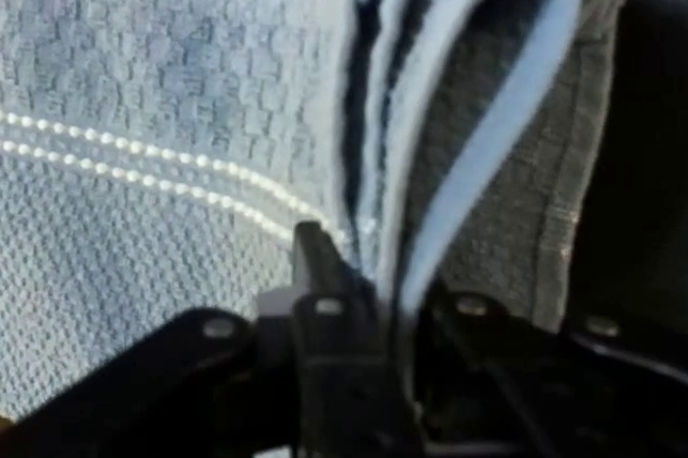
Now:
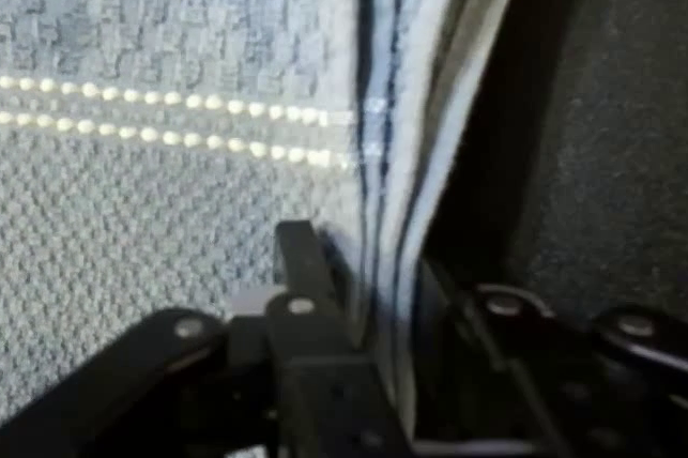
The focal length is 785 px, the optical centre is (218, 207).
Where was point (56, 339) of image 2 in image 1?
hidden
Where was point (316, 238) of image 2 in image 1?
moved
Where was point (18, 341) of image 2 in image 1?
hidden
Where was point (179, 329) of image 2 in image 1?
on the gripper
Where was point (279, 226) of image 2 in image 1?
moved
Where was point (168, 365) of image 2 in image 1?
on the gripper
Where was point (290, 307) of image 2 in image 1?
on the gripper
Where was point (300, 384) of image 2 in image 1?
on the gripper
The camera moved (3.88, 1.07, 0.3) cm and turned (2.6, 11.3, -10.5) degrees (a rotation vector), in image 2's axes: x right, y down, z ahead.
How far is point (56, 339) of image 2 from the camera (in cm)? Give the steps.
Match in image 1: hidden, so can't triangulate
Estimated depth: about 18.9 cm
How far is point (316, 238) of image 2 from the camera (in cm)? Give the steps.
Match in image 1: it moved, so can't triangulate
Estimated depth: about 15.9 cm
